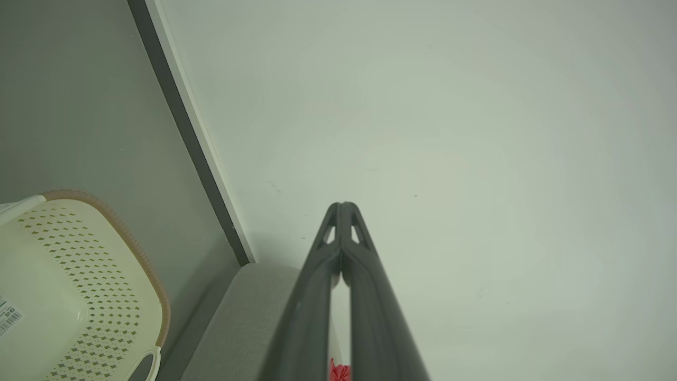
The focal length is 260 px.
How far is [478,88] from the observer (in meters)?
0.548

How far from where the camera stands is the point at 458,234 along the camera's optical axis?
757 millimetres

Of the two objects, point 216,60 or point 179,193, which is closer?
point 216,60

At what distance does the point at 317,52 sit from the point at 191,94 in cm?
31.3

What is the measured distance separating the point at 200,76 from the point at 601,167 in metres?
0.992

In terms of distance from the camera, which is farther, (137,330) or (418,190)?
(418,190)

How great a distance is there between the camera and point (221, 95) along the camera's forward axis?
0.585 meters

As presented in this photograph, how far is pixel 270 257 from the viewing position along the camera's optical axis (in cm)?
84.9

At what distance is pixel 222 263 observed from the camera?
81.4 centimetres

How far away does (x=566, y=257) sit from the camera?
76.9 cm

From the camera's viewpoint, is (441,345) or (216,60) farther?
(441,345)

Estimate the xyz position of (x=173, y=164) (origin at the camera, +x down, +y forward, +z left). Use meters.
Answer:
(-0.099, 0.645, 0.428)

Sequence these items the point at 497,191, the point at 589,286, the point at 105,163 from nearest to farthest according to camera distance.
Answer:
the point at 105,163 → the point at 497,191 → the point at 589,286

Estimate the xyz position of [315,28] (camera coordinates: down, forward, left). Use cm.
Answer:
(-35.4, 50.8, 5.0)

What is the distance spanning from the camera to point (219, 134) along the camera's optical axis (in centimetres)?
63.4

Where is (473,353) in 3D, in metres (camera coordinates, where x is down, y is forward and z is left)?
(0.643, 1.069, -0.567)

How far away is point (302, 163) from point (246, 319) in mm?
411

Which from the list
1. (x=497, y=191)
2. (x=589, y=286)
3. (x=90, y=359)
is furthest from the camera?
(x=589, y=286)

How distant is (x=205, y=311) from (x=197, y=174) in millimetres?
384

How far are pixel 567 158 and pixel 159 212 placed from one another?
100.3 centimetres

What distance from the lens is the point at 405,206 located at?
28.32 inches

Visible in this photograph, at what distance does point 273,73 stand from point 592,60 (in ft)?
2.207

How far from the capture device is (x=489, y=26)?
487mm
